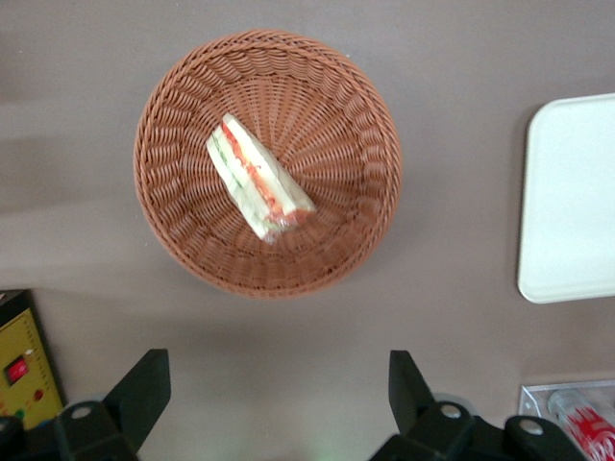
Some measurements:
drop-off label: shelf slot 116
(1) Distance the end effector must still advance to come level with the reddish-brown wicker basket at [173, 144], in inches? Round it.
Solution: 11 inches
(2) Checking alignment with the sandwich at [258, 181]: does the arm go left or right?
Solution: Left
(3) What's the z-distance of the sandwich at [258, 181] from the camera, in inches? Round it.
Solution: 14 inches
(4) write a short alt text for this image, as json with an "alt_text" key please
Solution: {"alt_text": "top-down view of a wrapped sandwich in a round wicker basket, with black gripper fingers at the bottom of the frame"}
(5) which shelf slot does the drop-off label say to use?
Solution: the label says shelf slot 116.
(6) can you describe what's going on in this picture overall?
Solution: a wrapped sandwich sits in a round woven basket on a plain greyish surface. there's part of a white tray on the right, a yellow and black box with a red switch at the lower left, and a red and white can or bottle in a clear container at the lower right. two black gripper fingers poke in from the bottom edge.
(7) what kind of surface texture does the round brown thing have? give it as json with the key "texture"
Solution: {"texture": "woven wicker"}
